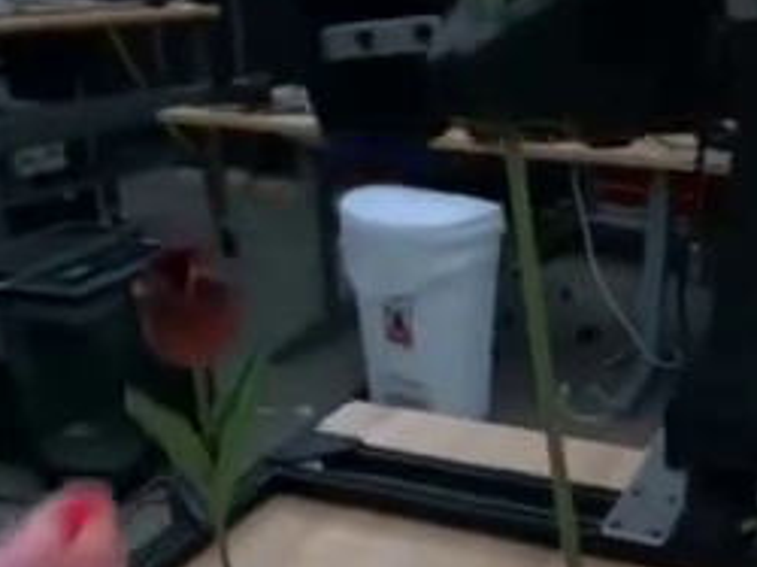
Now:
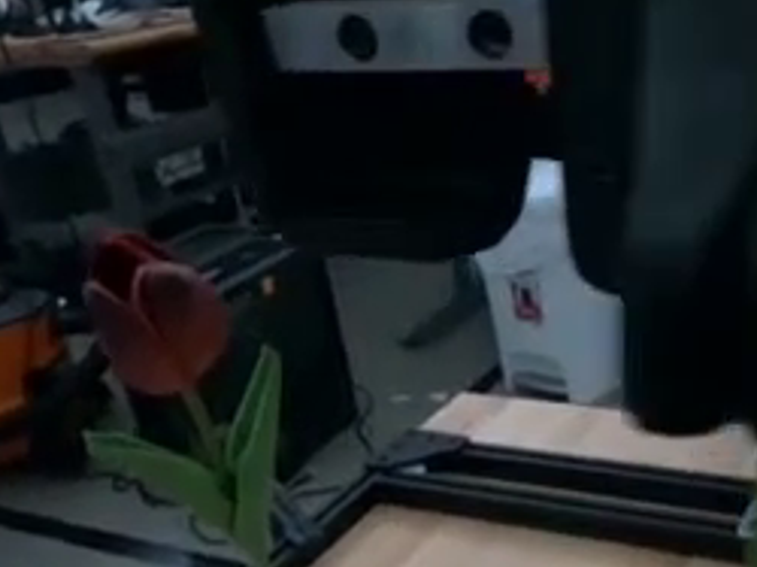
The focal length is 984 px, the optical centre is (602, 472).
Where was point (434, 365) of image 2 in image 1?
[301, 381]
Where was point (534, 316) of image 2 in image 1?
[404, 340]
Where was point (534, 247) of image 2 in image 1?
[410, 272]
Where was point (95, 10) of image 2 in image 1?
out of view
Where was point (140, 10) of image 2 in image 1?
out of view
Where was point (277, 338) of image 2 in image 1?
[141, 340]
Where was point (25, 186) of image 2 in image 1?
out of view
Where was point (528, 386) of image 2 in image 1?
[394, 406]
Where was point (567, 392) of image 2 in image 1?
[433, 415]
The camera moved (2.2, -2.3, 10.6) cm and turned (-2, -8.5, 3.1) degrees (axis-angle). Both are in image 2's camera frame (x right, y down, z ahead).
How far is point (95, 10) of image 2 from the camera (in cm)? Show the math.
In image 1: out of view, so can't triangulate
Depth by eye ≈ 352.7 cm
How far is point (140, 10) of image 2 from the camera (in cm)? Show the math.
In image 1: out of view, so can't triangulate
Depth by eye ≈ 357.0 cm
